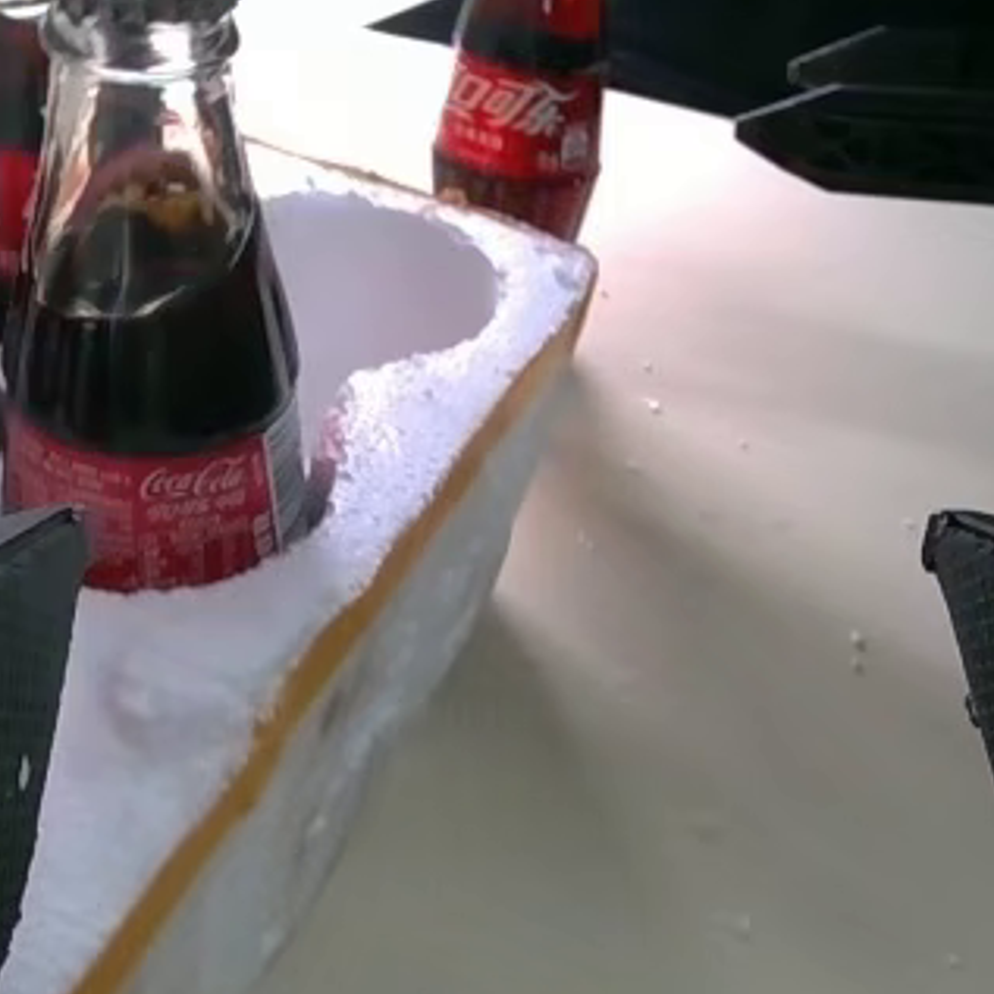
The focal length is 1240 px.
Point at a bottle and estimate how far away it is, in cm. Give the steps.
Position in the image: (518, 123)
Edge pixels: (468, 1), (604, 26)
Span in the image = √((604 − 468)² + (26 − 1)²) = 138 px
Actual span ≈ 4.2 cm
Depth = focal length × actual span ÷ span in the image = 1240 × 4.2 ÷ 138 = 37.7 cm
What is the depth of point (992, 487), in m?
0.39
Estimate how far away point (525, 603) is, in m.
0.33
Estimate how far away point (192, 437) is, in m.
0.19
